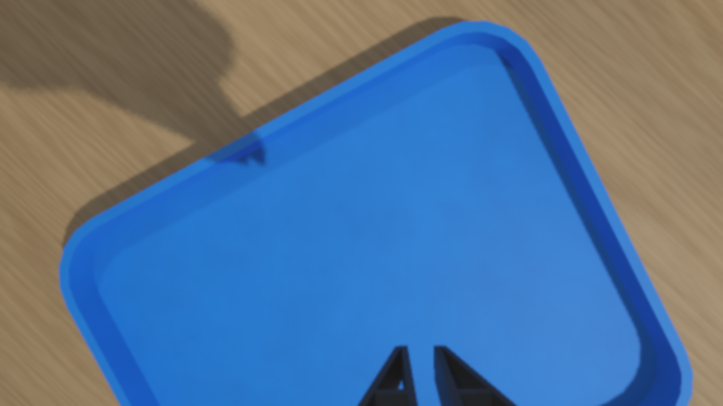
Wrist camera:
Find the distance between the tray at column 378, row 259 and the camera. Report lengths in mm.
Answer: 238 mm.
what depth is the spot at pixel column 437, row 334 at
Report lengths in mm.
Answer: 239 mm.
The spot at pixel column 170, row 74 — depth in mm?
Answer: 243 mm.
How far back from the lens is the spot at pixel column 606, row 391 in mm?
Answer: 234 mm.
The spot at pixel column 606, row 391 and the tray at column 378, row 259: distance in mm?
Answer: 166 mm.
